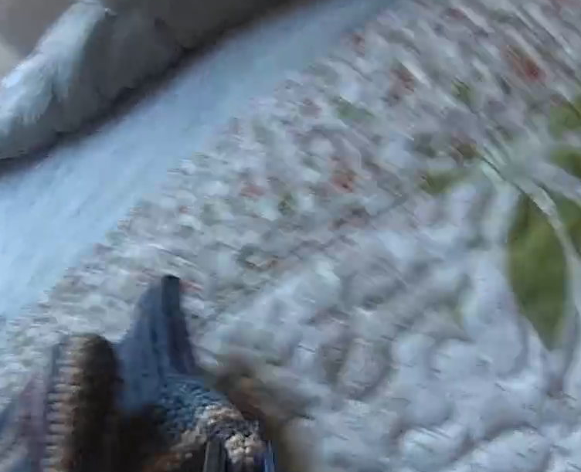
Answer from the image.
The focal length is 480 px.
<question>Work out how far the spot at (511,108) is from the camera's viewpoint.</question>
<answer>0.183 m.</answer>
<question>The spot at (567,7) and the spot at (193,27): which of them is farther from the lens?</question>
<answer>The spot at (193,27).</answer>
<question>Which is nearest the camera out of the spot at (553,33) and the spot at (185,202)?</question>
<answer>The spot at (553,33).</answer>
<question>Does the spot at (65,46) appear closer to the camera than the spot at (427,236) in this picture?</question>
<answer>No.</answer>
<question>The spot at (567,7) to the spot at (193,27), how far?</question>
<answer>0.381 m.</answer>
<question>How far apart are the spot at (427,236) and the spot at (511,108) in real space, point to point?</question>
<answer>0.071 m.</answer>
